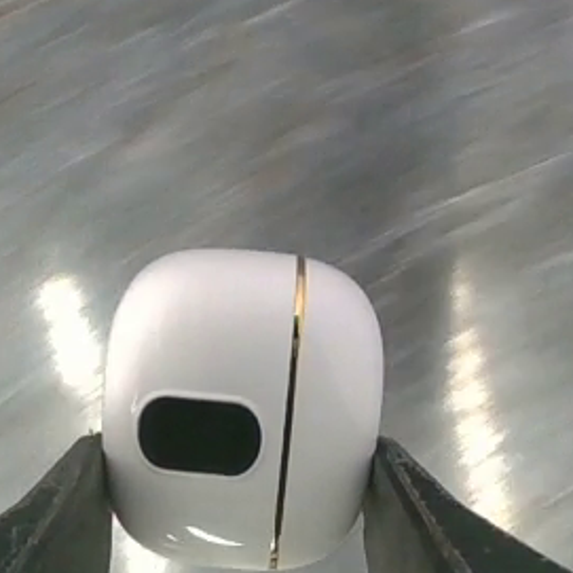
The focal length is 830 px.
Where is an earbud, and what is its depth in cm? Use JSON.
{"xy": [246, 356], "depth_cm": 12.4}
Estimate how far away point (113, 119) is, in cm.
17.8
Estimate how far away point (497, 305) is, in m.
0.180
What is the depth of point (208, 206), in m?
0.181
